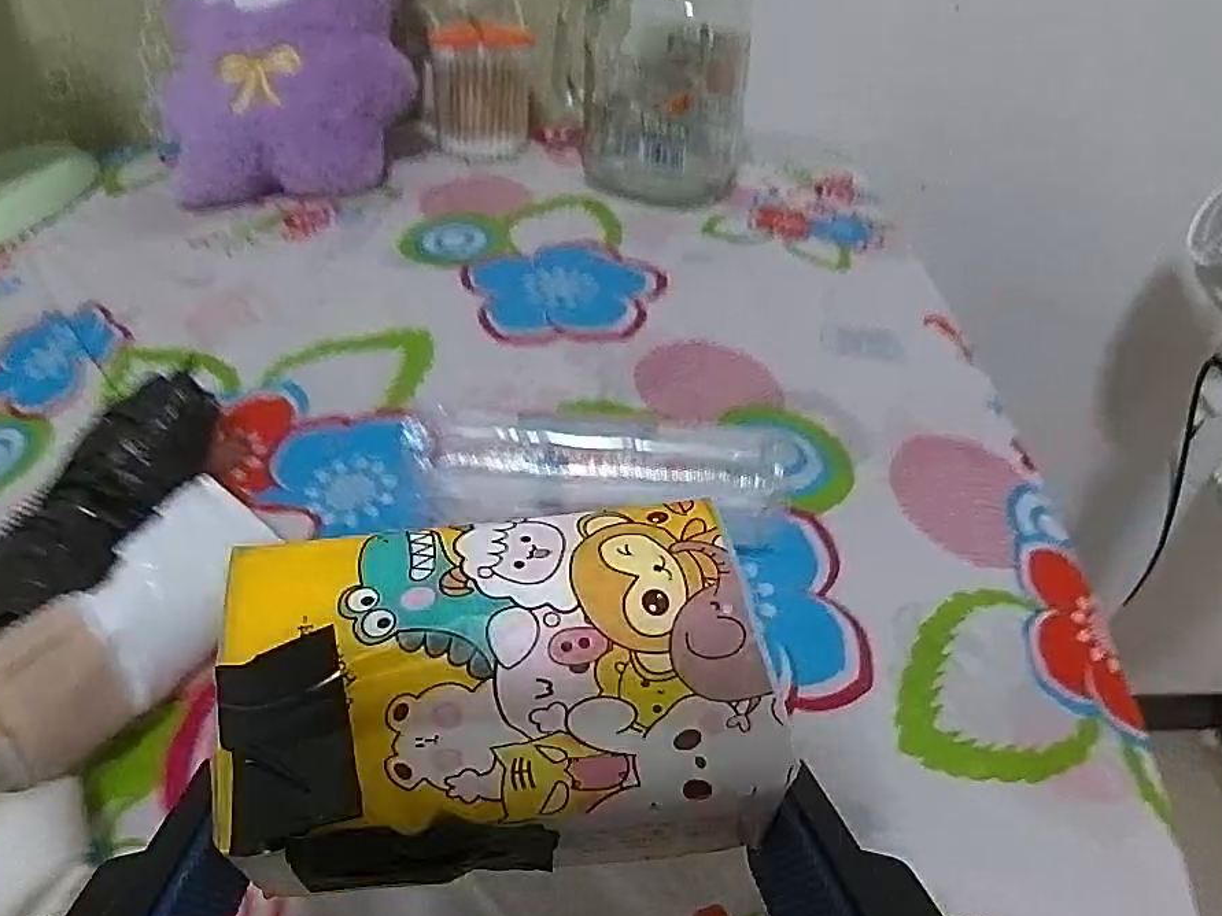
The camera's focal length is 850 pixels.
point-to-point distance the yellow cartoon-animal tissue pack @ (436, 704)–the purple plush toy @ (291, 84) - 0.388 m
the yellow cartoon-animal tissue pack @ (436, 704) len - 0.072 m
